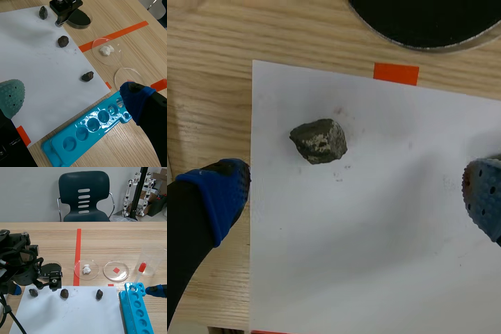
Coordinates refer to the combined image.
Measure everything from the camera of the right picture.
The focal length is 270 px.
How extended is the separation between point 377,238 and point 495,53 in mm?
113

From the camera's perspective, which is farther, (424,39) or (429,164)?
(429,164)

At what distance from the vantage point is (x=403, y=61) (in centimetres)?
12.0

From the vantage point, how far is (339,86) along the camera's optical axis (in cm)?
12.6

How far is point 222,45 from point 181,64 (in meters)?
0.022

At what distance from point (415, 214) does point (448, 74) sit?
0.077 metres

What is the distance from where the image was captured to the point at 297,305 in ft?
0.647

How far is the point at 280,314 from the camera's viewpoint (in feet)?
0.666

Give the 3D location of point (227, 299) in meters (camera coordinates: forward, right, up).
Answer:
(0.197, -0.078, -0.097)

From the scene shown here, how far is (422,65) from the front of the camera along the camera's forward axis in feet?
0.395

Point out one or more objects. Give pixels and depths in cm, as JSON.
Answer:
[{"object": "white paper sheet", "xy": [387, 264], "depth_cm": 17.5}]

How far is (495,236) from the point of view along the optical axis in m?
0.090

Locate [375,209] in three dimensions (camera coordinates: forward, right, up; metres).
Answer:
(0.156, 0.024, -0.025)

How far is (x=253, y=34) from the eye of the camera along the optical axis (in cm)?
11.7

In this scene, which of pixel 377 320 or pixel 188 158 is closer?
pixel 188 158

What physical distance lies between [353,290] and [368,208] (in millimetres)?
70

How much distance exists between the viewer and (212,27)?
11.6cm
